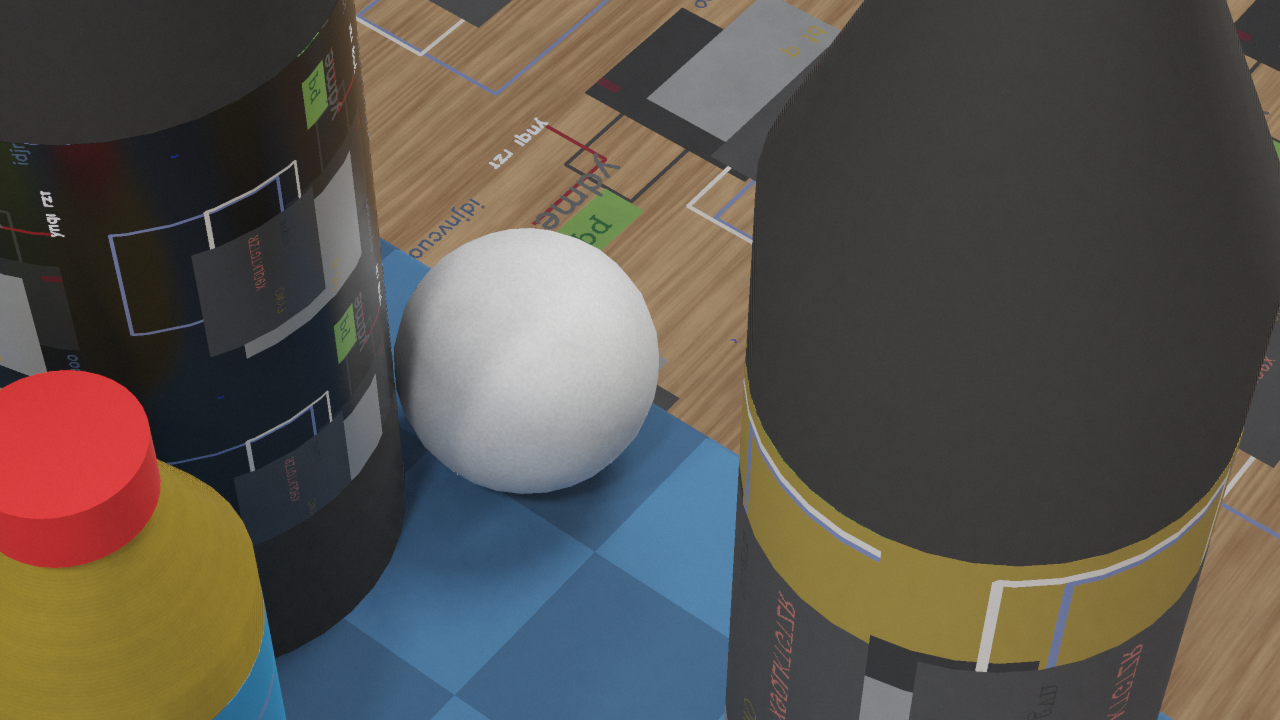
From where the picture was taken, the spot at (x=718, y=688) is about 0.527 meters away.
Along the camera's viewing axis, the ball near (x=526, y=361) is 0.518 meters out.
The camera is separated from the spot at (x=1106, y=694) by 0.398 meters.
Going straight from the spot at (x=343, y=453) to the ball near (x=526, y=361) covers 0.043 meters.
The segment joining the spot at (x=486, y=534) and the spot at (x=582, y=479) has a length of 0.026 meters.
